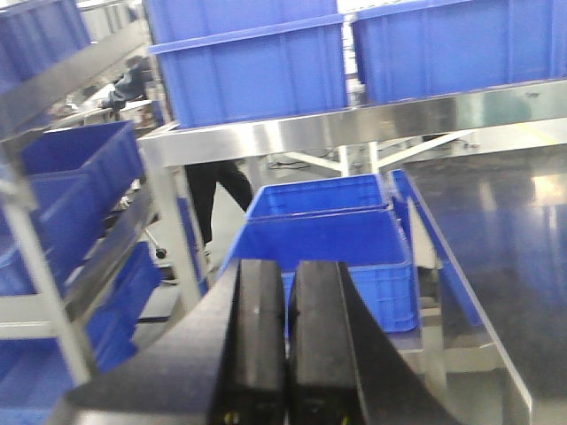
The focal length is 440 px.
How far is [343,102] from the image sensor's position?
773 mm

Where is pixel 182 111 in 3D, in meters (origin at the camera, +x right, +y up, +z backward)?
(-0.170, 0.149, -0.807)

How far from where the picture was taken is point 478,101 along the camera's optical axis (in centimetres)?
69.6

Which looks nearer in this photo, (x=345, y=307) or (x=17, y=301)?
(x=345, y=307)

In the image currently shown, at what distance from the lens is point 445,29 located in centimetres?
72.9

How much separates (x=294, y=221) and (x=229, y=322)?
3.741 feet

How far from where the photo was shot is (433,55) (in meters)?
0.744

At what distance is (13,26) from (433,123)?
97.2 centimetres

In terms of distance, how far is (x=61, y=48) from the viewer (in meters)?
1.214

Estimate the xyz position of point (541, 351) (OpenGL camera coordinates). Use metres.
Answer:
(0.185, -0.112, -0.306)

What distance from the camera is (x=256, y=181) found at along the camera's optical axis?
1.514m

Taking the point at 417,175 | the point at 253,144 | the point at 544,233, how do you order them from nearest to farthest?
the point at 544,233
the point at 417,175
the point at 253,144

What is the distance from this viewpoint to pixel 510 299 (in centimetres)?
36.1

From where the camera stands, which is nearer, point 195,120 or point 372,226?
point 195,120

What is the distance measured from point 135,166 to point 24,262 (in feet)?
1.872

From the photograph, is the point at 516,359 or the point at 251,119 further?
the point at 251,119

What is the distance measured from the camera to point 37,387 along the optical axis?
1230 millimetres

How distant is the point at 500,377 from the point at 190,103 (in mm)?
646

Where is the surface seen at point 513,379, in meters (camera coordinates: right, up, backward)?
(0.157, -0.124, -0.290)

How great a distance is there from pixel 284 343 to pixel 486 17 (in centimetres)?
78.1

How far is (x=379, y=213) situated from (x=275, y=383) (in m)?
1.155

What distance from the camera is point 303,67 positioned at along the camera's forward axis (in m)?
0.760

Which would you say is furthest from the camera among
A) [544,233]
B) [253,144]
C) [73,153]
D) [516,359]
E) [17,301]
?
[73,153]
